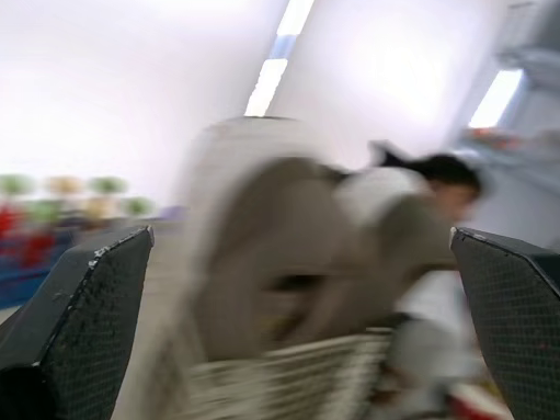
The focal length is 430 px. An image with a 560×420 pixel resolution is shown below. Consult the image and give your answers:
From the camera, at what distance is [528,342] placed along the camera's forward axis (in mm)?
76

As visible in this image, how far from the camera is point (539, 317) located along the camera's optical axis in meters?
0.073

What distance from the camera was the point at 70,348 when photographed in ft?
0.199

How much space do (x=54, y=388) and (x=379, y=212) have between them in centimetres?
31.5

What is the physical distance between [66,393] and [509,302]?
0.077 meters

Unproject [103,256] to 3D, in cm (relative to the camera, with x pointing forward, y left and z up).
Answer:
(7.3, 3.0, -0.8)

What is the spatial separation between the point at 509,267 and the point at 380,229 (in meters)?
0.266

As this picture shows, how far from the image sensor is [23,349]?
0.056 metres

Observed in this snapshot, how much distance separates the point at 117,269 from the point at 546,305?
0.073 metres

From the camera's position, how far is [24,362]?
0.054 meters

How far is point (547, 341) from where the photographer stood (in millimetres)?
71

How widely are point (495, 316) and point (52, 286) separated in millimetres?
82

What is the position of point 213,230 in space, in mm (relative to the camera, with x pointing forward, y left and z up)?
(237, 37, -12)

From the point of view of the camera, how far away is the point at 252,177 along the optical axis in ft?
0.781

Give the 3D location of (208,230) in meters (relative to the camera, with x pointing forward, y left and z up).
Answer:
(0.238, 0.040, -0.012)

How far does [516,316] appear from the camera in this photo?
7.9 cm

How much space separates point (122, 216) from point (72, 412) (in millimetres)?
559

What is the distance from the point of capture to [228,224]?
0.236 metres
